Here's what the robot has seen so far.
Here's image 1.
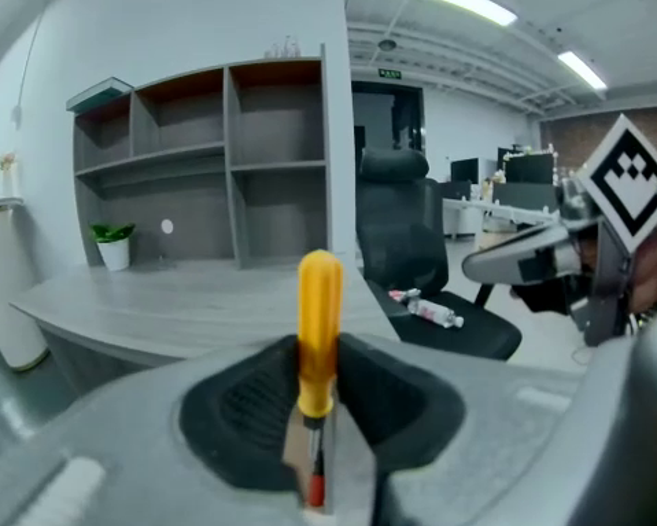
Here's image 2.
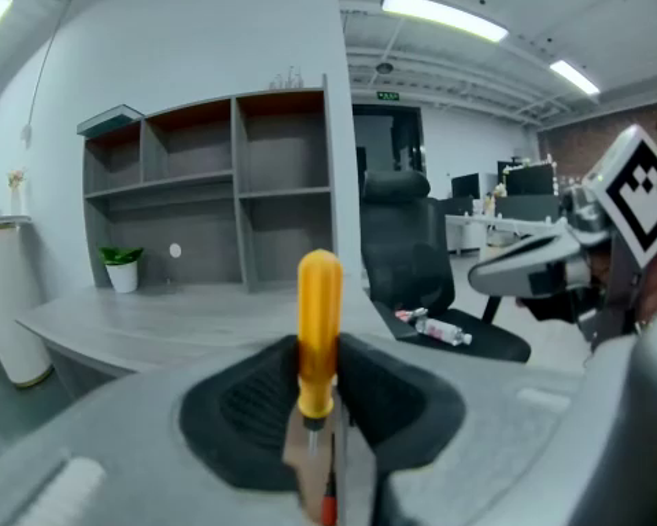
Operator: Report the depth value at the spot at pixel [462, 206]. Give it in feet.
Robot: about 8 ft
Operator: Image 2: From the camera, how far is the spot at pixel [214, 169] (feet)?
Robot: about 2 ft
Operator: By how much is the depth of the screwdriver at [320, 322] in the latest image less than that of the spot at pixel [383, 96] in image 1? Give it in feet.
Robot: 9 ft
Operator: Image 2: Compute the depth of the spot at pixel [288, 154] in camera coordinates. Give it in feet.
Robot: about 2 ft
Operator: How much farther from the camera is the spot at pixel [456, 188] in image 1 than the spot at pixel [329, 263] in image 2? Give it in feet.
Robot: 8 ft
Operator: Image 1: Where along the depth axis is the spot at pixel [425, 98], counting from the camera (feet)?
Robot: about 8 ft
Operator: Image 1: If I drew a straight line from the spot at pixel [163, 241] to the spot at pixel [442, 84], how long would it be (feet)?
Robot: about 13 ft
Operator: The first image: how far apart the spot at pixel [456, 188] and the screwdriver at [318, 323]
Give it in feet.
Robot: about 10 ft
